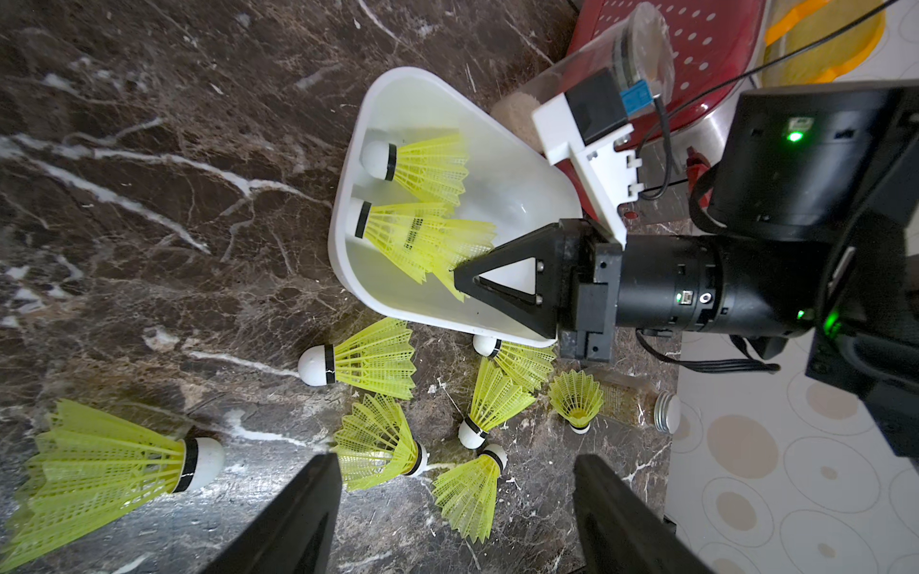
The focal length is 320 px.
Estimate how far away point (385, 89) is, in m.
0.210
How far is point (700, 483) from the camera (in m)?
0.654
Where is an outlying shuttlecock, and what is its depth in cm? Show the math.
Position in the image: (464, 491)
Opposite edges: (434, 481), (496, 496)
Apparent size = √((496 − 434)² + (496 − 481)²) = 64 px
Real size ≈ 5.9 cm
Depth = focal length × real size / apparent size = 320 × 5.9 / 64 = 29.5 cm
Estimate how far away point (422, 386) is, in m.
0.303
